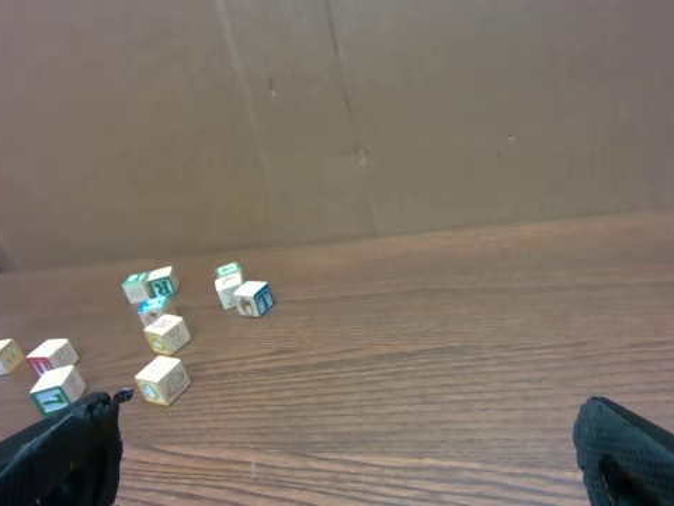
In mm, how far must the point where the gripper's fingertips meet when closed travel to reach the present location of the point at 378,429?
256

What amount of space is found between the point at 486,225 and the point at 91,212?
2.196 feet

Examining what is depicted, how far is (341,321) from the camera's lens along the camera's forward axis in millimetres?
474

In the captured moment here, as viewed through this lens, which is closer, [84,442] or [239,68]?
[84,442]

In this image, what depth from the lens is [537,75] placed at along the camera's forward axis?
0.505 meters

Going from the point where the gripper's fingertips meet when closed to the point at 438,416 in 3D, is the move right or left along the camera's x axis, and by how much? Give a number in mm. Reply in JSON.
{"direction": "right", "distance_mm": 70}

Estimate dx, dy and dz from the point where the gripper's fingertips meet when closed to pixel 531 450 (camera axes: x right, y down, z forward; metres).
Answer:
(0.120, 0.092, 0.190)

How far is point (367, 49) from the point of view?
54.4cm

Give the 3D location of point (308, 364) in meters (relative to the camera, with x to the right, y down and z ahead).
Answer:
(-0.026, 0.102, 0.420)

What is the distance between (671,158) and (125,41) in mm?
719

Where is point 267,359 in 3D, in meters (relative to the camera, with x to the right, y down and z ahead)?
(-0.066, 0.102, 0.443)

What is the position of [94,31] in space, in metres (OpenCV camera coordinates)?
(-0.341, -0.313, 0.653)

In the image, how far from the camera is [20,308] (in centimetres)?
71.7

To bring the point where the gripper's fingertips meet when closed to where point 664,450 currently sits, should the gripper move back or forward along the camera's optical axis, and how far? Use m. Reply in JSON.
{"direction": "back", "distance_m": 0.026}

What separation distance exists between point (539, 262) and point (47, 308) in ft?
2.251

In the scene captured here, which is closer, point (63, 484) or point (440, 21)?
point (63, 484)

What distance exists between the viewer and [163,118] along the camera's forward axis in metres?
0.678

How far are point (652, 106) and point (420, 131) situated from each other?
0.852 ft

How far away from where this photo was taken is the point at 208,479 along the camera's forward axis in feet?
1.073

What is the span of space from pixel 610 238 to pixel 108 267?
2.487 ft

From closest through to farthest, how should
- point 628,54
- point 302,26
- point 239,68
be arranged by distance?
1. point 628,54
2. point 302,26
3. point 239,68

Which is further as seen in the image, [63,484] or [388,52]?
[388,52]

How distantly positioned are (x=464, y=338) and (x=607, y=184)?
301mm

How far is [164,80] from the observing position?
0.648m

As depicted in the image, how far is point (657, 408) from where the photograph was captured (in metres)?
0.287

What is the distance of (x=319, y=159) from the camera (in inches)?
24.63

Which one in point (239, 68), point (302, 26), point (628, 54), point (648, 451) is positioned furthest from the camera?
point (239, 68)
